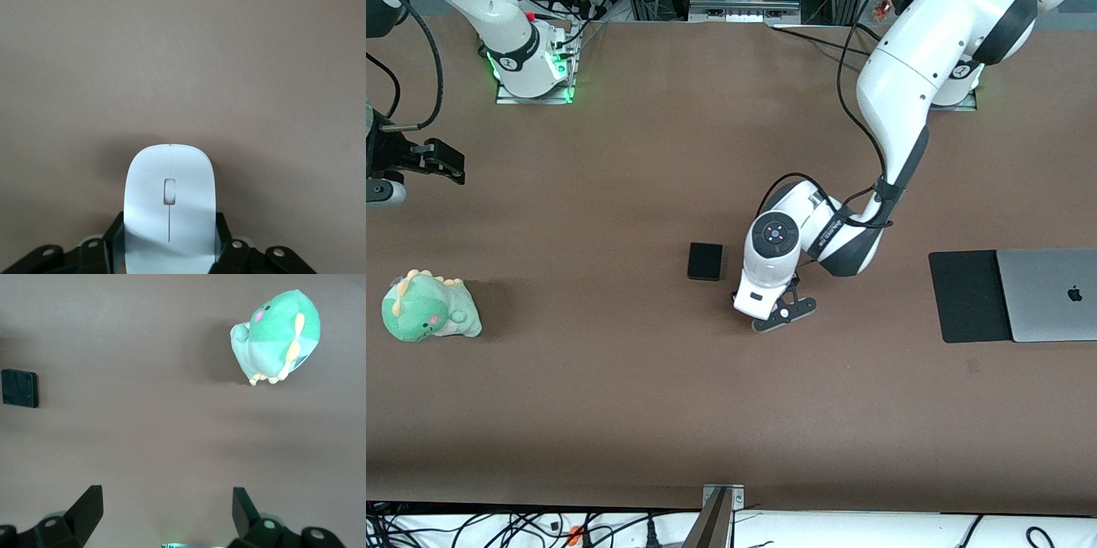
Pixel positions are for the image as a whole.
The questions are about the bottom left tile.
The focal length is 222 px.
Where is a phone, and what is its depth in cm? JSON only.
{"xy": [19, 388], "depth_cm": 51.2}
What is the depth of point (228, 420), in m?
0.536
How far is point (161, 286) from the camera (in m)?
0.463
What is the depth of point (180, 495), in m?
0.592
